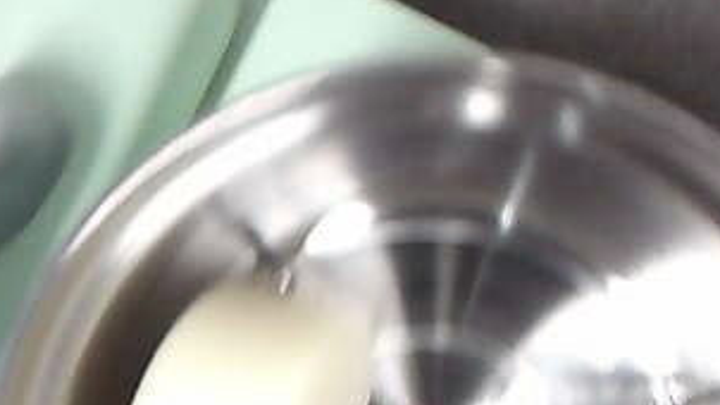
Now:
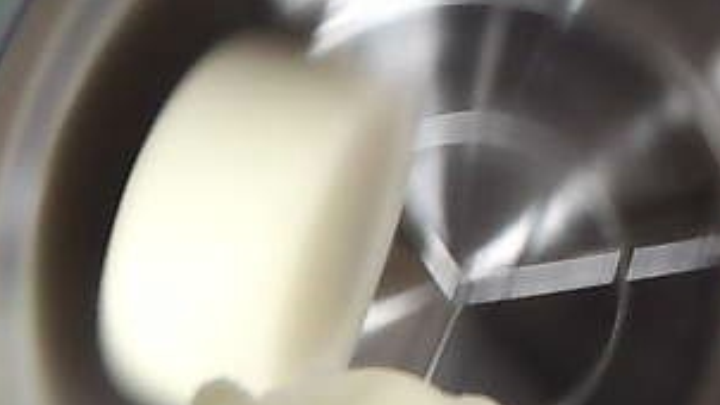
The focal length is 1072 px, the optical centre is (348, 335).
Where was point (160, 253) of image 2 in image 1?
out of view
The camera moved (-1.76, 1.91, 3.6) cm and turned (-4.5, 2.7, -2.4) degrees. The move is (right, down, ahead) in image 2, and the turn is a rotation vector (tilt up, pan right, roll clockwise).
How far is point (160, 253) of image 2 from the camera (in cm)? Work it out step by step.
Match in image 1: out of view, so can't triangulate
Depth by eye: about 16.1 cm
